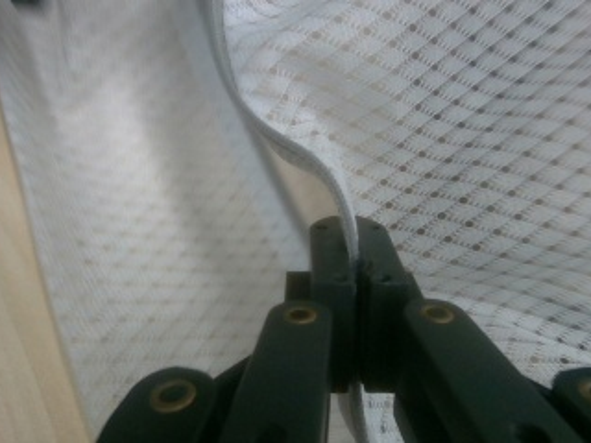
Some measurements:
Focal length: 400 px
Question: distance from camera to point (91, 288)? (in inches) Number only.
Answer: 5.3

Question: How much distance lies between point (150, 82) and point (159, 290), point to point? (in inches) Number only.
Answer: 3.0

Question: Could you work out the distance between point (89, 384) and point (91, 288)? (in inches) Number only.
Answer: 1.2

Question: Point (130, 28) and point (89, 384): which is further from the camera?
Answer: point (130, 28)

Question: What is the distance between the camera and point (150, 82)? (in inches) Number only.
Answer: 5.9

